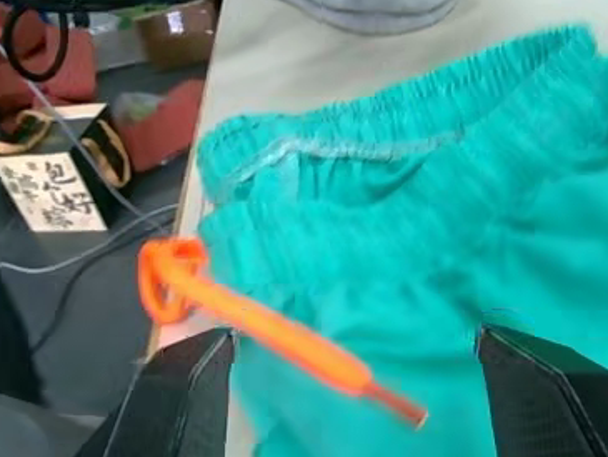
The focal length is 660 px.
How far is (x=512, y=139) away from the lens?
0.233m

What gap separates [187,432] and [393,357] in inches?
4.27

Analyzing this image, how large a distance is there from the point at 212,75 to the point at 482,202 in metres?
0.228

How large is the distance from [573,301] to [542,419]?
100 millimetres

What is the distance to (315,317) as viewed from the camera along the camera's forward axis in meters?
0.199

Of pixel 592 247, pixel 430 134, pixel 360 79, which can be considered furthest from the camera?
pixel 360 79

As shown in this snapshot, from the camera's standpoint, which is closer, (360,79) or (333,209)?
(333,209)

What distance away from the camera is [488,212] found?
218 mm

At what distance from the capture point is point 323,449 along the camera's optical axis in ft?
0.534

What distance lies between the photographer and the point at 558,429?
0.226ft

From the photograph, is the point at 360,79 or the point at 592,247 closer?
the point at 592,247

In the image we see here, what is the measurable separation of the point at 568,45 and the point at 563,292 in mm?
125

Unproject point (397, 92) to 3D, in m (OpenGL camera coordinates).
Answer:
(0.037, 0.053, -0.262)

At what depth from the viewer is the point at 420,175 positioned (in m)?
0.231

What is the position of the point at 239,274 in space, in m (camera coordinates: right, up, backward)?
(-0.021, -0.015, -0.213)

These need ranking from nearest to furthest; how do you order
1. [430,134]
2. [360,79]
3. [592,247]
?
[592,247], [430,134], [360,79]

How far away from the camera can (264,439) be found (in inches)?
6.79

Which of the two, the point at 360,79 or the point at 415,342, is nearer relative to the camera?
the point at 415,342

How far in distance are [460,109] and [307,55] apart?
159mm

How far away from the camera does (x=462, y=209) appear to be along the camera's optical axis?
220 millimetres

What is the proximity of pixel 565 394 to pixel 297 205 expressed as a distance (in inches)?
6.63

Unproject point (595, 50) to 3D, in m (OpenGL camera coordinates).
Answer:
(0.112, 0.068, -0.253)

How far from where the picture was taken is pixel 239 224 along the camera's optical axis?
8.98 inches
